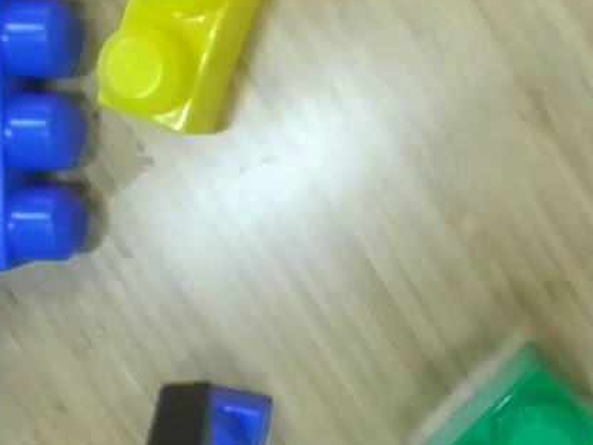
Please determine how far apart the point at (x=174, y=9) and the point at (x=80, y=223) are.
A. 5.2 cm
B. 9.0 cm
B
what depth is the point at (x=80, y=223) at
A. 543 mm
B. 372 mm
B
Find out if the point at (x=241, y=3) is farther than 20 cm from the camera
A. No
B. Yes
B
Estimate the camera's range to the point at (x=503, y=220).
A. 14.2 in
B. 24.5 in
A
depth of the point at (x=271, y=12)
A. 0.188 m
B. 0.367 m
B
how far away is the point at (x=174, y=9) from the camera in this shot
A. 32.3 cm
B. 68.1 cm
A
